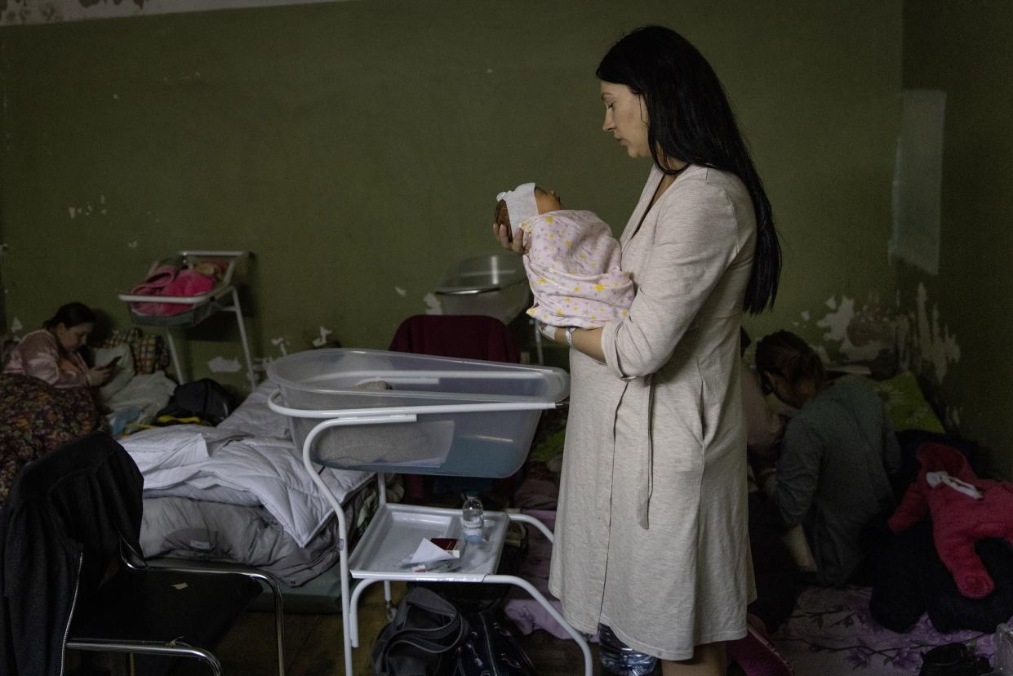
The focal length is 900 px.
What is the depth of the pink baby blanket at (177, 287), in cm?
416.4
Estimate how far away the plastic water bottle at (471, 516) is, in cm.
237.5
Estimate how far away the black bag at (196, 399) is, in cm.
418.8
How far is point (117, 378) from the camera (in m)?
4.60
